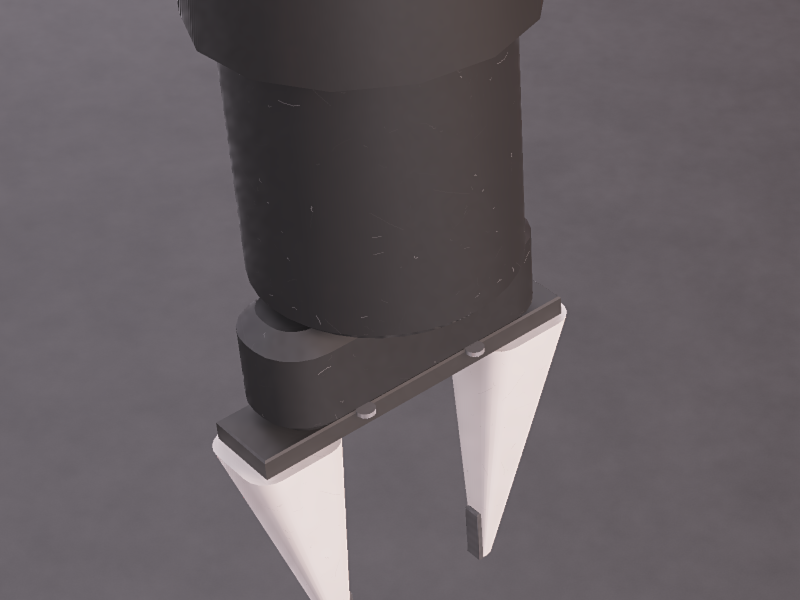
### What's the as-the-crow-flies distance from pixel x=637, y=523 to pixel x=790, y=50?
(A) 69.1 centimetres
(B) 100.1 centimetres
(A) 69.1 centimetres

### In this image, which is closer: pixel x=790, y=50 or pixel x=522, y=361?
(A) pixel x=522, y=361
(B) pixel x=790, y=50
(A) pixel x=522, y=361

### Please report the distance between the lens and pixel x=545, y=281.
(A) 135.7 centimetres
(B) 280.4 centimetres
(A) 135.7 centimetres

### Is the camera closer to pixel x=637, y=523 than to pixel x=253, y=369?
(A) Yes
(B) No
(B) No

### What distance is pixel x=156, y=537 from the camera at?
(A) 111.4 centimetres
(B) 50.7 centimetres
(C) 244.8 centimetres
(A) 111.4 centimetres

